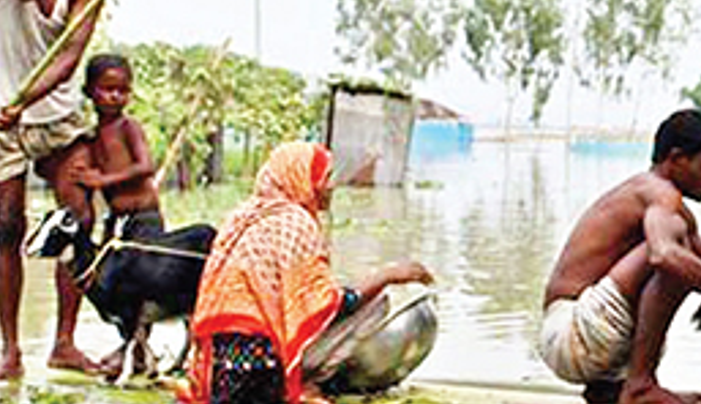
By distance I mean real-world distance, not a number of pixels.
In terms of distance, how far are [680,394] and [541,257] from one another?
7.65m

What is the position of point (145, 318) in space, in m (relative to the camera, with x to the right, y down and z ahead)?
(-0.78, 0.44, 7.28)

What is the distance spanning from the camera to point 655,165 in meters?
6.66

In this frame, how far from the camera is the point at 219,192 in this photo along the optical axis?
81.3 ft

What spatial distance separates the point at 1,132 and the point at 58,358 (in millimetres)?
926

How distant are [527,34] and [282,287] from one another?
65.5m

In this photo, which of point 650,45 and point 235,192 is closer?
point 235,192

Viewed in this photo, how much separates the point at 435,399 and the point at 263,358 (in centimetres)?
64

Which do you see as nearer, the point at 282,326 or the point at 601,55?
the point at 282,326

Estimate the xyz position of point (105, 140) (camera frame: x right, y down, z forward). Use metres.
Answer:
(-0.97, -0.24, 7.53)

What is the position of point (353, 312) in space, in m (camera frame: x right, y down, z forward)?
(0.01, 0.40, 6.79)

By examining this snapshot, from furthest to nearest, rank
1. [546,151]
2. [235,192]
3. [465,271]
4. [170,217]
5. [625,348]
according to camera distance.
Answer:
[546,151], [235,192], [170,217], [465,271], [625,348]

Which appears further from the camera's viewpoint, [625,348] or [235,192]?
[235,192]

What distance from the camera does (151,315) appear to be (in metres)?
7.27

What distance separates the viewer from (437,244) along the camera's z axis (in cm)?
1593

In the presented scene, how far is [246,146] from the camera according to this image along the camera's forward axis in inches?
1101

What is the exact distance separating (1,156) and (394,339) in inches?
71.3

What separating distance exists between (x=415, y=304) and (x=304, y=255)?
0.44m

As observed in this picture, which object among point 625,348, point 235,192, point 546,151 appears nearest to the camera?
point 625,348

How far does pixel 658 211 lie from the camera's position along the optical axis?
6334 mm

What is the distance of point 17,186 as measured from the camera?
7.43 metres

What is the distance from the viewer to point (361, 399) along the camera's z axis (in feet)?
22.1

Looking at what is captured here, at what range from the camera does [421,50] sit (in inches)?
2893
